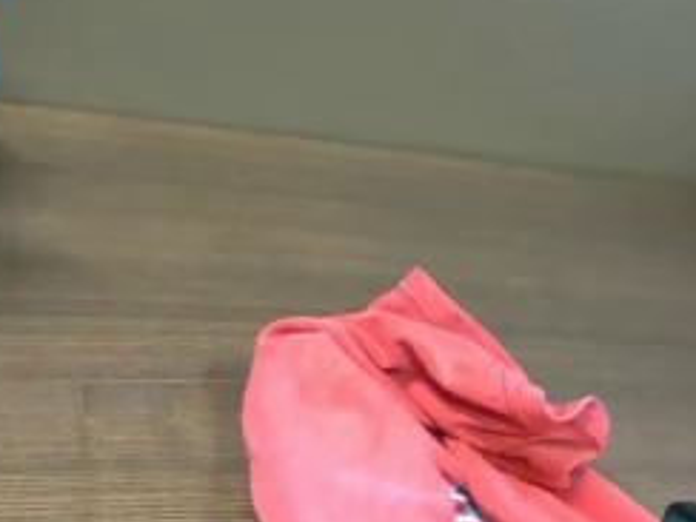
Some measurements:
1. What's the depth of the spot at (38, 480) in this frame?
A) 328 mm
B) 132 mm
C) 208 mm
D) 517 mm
A) 328 mm
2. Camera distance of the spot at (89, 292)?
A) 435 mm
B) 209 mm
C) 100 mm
A) 435 mm
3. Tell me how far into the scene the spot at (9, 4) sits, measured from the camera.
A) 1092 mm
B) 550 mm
B) 550 mm
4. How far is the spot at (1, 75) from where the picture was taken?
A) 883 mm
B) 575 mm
B) 575 mm
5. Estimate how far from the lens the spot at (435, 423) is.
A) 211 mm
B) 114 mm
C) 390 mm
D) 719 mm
C) 390 mm
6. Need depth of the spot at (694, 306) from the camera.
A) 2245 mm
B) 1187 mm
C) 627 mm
C) 627 mm
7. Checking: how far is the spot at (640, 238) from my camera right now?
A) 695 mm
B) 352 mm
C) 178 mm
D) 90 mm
A) 695 mm
